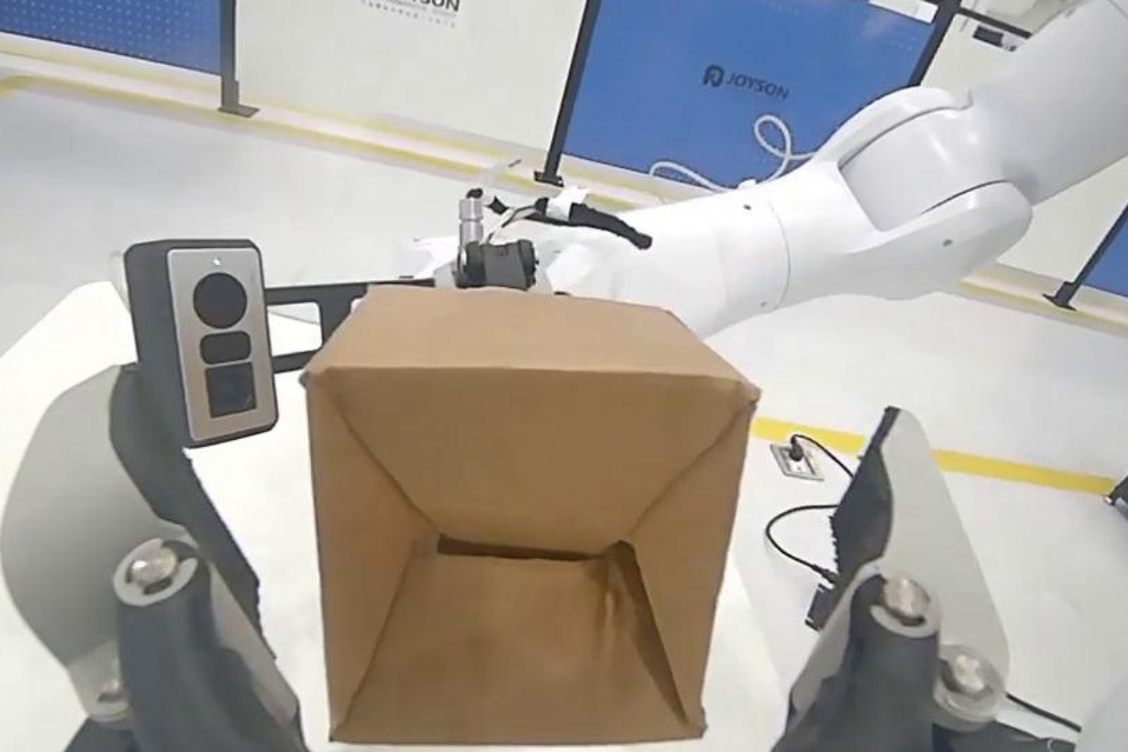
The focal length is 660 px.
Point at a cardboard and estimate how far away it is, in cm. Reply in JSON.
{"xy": [525, 468], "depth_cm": 11.5}
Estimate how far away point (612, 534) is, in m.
0.125
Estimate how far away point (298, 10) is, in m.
2.589
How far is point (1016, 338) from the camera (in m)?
2.766
